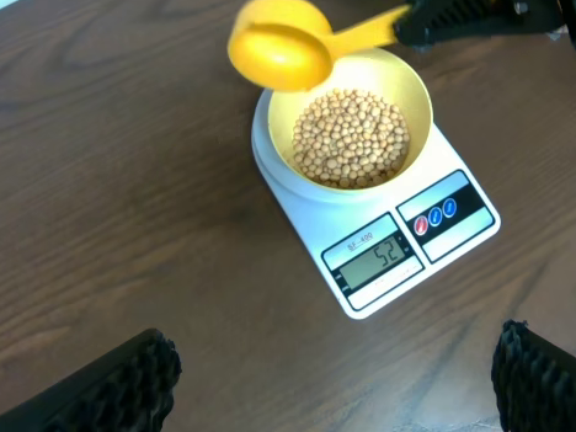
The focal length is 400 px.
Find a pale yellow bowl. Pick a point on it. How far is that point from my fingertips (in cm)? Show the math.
Where the fingertips would meet: pixel (332, 353), depth ≈ 9.5 cm
Pale yellow bowl: pixel (373, 70), depth ≈ 31.7 cm
Ahead = object depth − fingertip depth = 31.7 − 9.5 = 22.2 cm
Right of the fingertips ≈ 3.0 cm
Down from the fingertips ≈ -14.5 cm
Distance = √(ahead² + right² + down²) = √(22.2² + 3.0² + (-14.5)²) = 26.7 cm
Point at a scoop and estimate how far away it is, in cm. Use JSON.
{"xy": [286, 48], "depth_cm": 23.8}
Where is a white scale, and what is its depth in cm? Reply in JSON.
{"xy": [384, 236], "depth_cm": 32.6}
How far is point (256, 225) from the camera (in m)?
0.352
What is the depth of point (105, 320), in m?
0.330
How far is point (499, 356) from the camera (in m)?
0.096
